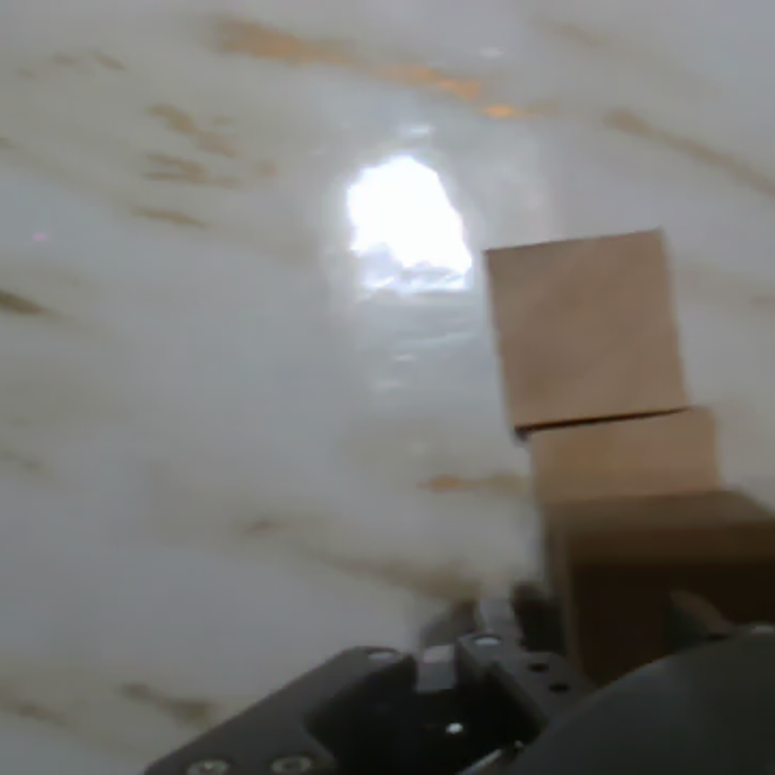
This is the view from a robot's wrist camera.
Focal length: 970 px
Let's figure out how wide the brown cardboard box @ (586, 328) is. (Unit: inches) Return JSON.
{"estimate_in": 2.2}

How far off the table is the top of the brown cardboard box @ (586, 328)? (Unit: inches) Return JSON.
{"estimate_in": 2.4}

